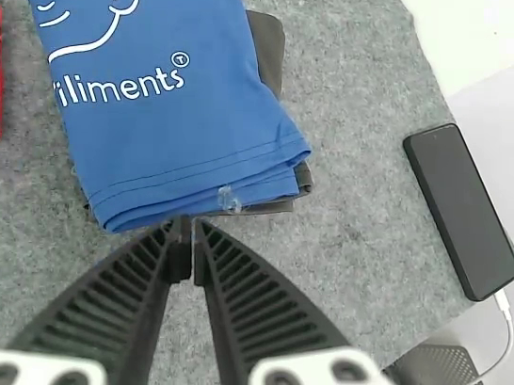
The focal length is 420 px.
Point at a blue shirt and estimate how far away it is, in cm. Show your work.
Location: (165, 93)
Endpoints: (63, 123), (258, 70)
Size in the image = sqrt((258 - 63)^2 + (123 - 70)^2) = 202 px
Actual size ≈ 14.0 cm
Depth = focal length * actual size / size in the image = 420 * 14.0 / 202 = 29.1 cm
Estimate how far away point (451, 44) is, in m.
0.48
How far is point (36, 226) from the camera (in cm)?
25.5
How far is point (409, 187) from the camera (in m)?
0.40
